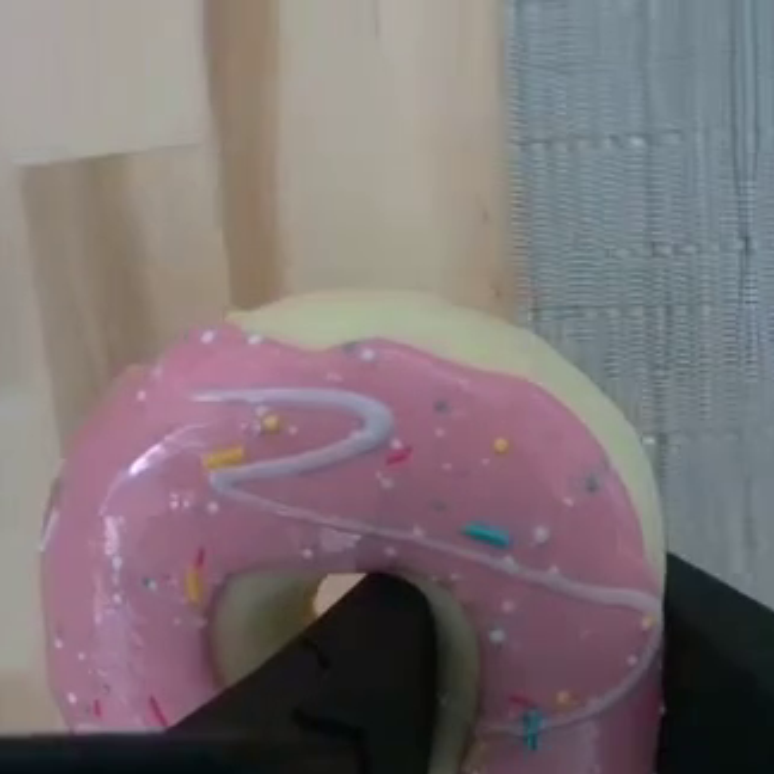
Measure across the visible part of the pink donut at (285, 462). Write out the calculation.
True size ≈ 7.1 cm
Opposite edges: (43, 569), (662, 581)
Apparent size = √((662 − 43)² + (581 − 569)²) = 619 px
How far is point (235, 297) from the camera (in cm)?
15.2
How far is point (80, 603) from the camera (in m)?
0.09
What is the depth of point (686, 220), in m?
0.14
